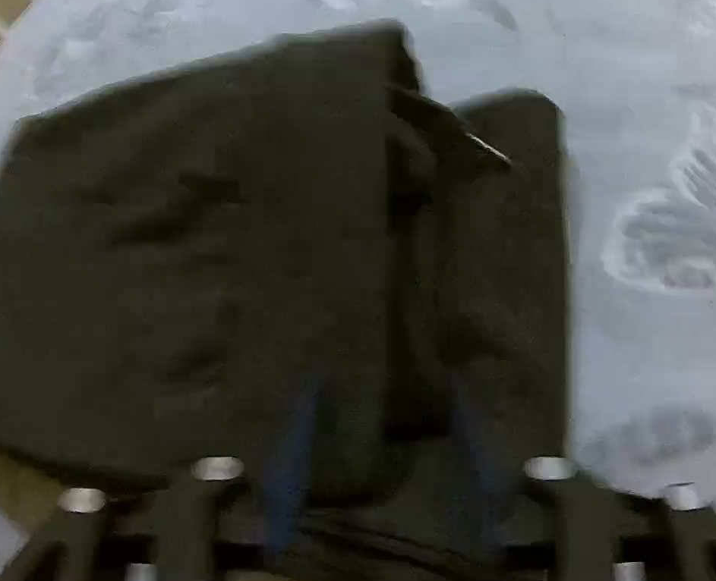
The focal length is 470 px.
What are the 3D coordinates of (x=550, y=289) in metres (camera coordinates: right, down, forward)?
(0.056, 0.000, 0.130)

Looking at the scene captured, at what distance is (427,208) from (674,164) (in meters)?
0.100

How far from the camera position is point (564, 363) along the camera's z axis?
12.4cm

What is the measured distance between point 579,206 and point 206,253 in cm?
12.8

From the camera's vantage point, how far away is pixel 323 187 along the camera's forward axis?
0.131 meters

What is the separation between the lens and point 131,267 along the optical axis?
15.9cm

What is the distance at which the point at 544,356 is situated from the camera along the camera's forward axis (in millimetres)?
123

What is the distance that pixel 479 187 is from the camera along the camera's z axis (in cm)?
13.8

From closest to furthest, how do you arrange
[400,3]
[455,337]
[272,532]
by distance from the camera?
[272,532], [455,337], [400,3]

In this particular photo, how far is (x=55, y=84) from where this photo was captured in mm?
318

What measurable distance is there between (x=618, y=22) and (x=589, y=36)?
2.2cm

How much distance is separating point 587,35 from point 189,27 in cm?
25.7

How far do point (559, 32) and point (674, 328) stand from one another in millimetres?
144

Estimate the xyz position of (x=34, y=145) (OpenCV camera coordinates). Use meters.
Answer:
(-0.194, -0.082, 0.219)

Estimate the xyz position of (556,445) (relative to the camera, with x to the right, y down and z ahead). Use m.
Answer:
(0.053, 0.043, 0.115)

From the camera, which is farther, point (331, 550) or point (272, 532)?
point (331, 550)

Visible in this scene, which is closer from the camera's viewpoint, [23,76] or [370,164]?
[370,164]

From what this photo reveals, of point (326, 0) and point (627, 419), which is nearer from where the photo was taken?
point (627, 419)

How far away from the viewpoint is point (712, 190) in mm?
132

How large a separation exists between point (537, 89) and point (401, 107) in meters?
0.075

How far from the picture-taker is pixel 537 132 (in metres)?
0.148

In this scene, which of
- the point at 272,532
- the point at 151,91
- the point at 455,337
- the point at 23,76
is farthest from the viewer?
the point at 23,76

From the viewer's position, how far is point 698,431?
10.9cm
